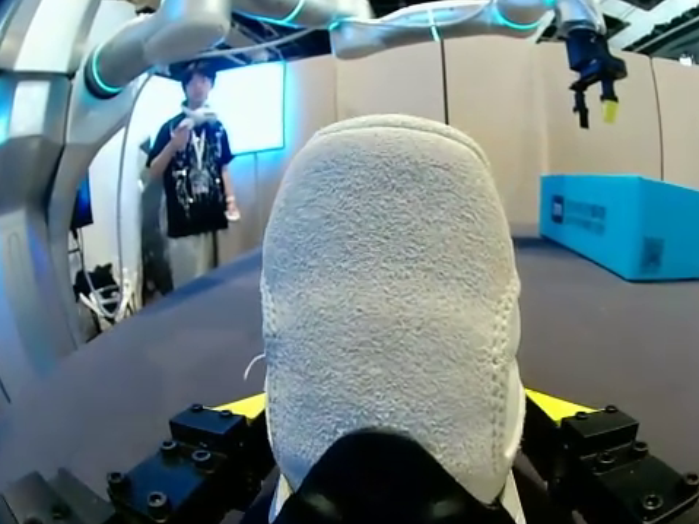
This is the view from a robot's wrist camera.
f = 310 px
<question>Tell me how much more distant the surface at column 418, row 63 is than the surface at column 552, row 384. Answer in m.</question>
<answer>1.32</answer>
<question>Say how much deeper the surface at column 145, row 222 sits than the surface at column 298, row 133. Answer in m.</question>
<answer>0.50</answer>
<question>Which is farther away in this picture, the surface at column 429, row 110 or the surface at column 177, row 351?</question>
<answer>surface at column 429, row 110</answer>
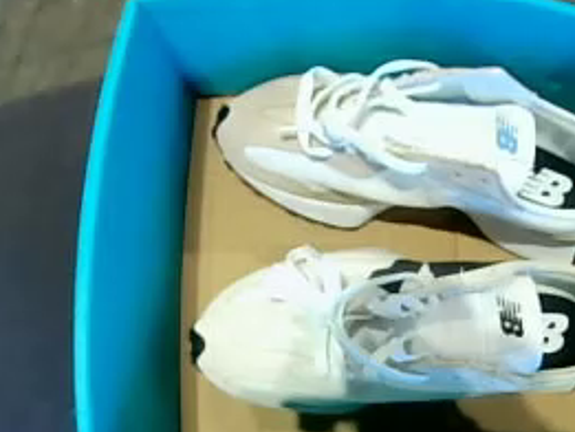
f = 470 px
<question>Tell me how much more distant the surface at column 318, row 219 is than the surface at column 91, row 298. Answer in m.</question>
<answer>0.12</answer>
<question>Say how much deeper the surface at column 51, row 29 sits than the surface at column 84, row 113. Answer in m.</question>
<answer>1.05</answer>
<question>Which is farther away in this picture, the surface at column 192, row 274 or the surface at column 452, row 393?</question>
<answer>surface at column 192, row 274</answer>
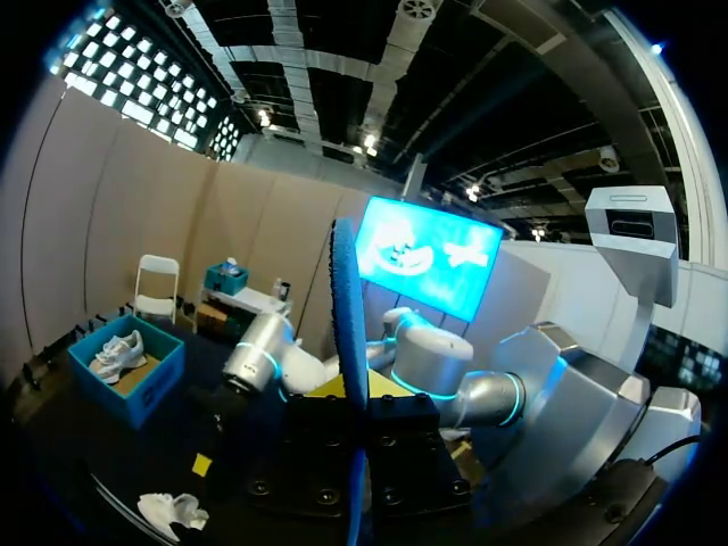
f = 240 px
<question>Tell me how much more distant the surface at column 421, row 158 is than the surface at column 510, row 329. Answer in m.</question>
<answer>3.47</answer>
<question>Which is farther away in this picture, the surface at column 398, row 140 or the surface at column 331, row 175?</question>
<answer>surface at column 331, row 175</answer>
